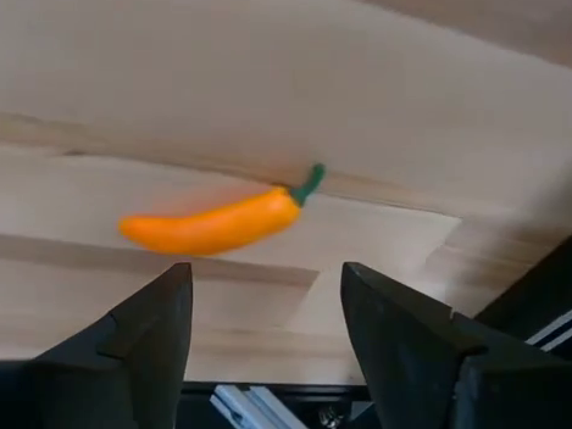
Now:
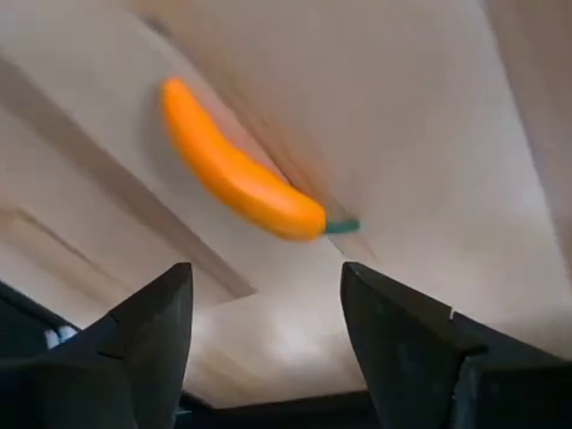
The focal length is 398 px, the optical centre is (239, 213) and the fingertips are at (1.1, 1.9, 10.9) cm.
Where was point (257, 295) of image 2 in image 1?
[320, 274]
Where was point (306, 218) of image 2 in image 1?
[287, 208]
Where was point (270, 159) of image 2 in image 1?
[226, 175]
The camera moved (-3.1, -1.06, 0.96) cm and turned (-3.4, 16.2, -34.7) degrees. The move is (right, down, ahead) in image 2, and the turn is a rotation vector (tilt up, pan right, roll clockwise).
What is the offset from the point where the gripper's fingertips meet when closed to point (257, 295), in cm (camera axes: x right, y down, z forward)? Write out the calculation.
Same point in image 1: (320, 274)
Lens distortion: small
Corrected for the turn = (320, 274) rotated by (3.4, -16.2, 34.7) degrees = (171, 253)
Disparity in x = 171 − 257 = -86 px
Pixels from centre = 171 − 239 = -68 px
Depth = (focal length × move right − pixels from centre × move ahead) / disparity = (398 × (-3.1) − (-68) × 0.96) / (-86) = (-1233.8 − (-65.28)) / (-86) = -1168.52 / (-86) = 13.6 cm
Right of the camera = (x − centre x) × depth / focal length = (257 − 239) × 13.6 / 398 = 0.6 cm
Down from the camera = (y − centre y) × depth / focal length = (295 − 213) × 13.6 / 398 = 2.8 cm
From the fingertips = (right, down, depth) − fingertips = (0.6, 2.8, 13.6) − (1.1, 1.9, 10.9) = (-0.5, 0.9, 2.7) cm
If I closed now, would that point be between the fingertips? no
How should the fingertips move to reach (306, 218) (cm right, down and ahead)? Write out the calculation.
Same point in image 1: (287, 208)
Lens distortion: small
Corrected for the turn = (287, 208) rotated by (3.4, -16.2, 34.7) degrees = (182, 181)
Disparity in x = 182 − 306 = -124 px
Pixels from centre = 182 − 239 = -57 px
Depth = (focal length × move right − pixels from centre × move ahead) / disparity = (398 × (-3.1) − (-57) × 0.96) / (-124) = (-1233.8 − (-54.72)) / (-124) = -1179.08 / (-124) = 9.5 cm
Right of the camera = (x − centre x) × depth / focal length = (306 − 239) × 9.5 / 398 = 1.6 cm
Down from the camera = (y − centre y) × depth / focal length = (218 − 213) × 9.5 / 398 = 0.1 cm
From the fingertips = (right, down, depth) − fingertips = (1.6, 0.1, 9.5) − (1.1, 1.9, 10.9) = (0.5, -1.8, -1.4) cm
If I closed now, would that point be between the fingertips? no
